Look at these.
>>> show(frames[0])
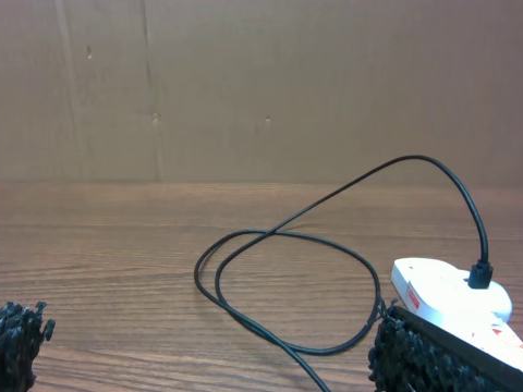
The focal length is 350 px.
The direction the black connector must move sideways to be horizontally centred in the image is left.
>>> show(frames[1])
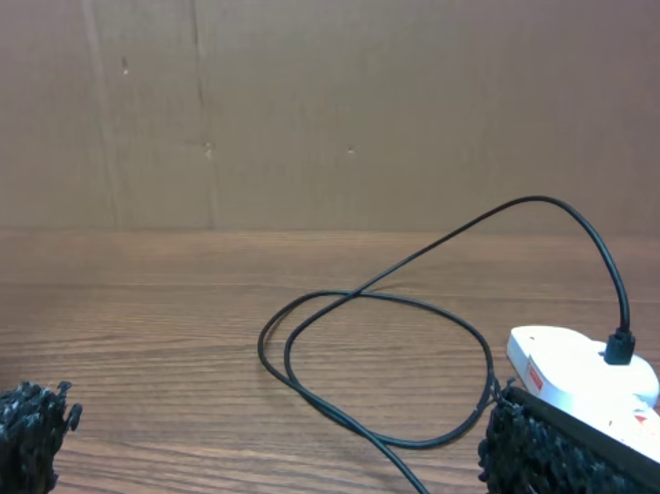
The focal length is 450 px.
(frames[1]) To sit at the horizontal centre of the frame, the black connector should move left.
